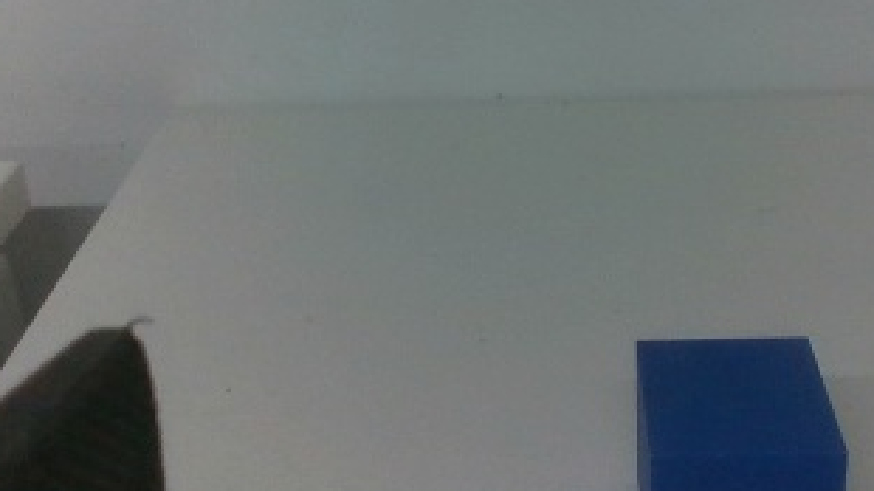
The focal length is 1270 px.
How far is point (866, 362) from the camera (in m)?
0.439
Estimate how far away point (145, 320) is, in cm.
48.5
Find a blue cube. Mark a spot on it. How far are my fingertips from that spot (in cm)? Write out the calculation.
Where the fingertips would meet: pixel (546, 415), depth: about 11.9 cm
Blue cube: pixel (737, 455), depth: about 31.6 cm
Forward = object depth - fingertip depth = 31.6 - 11.9 = 19.7 cm
Right of the fingertips: about 5.4 cm
Down from the fingertips: about 6.1 cm
Distance = sqrt(forward^2 + right^2 + down^2) = sqrt(19.7^2 + 5.4^2 + 6.1^2) = 21.3 cm
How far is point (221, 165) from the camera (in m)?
0.599
